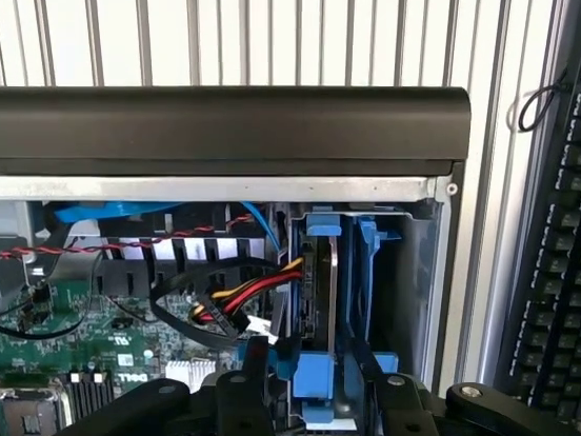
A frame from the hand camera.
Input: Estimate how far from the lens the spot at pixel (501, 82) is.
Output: 34.7 cm
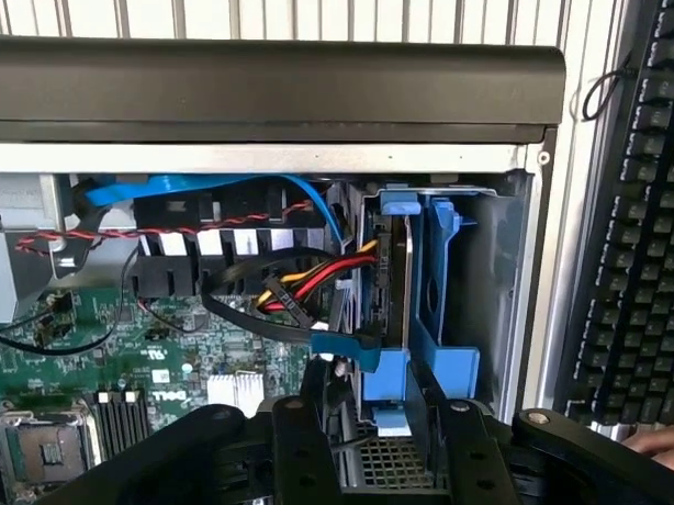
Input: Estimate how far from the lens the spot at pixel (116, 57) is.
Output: 15.4 cm
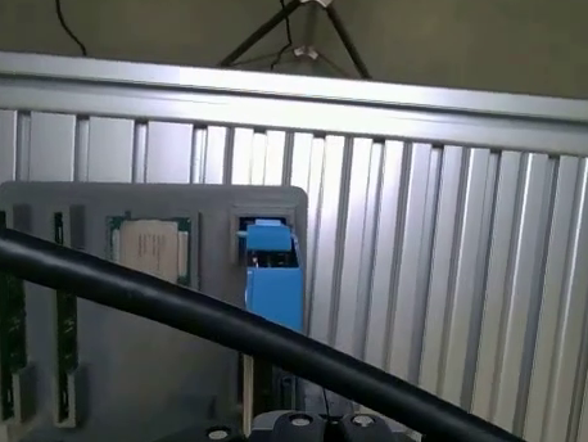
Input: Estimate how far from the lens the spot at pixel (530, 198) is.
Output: 35.1 cm
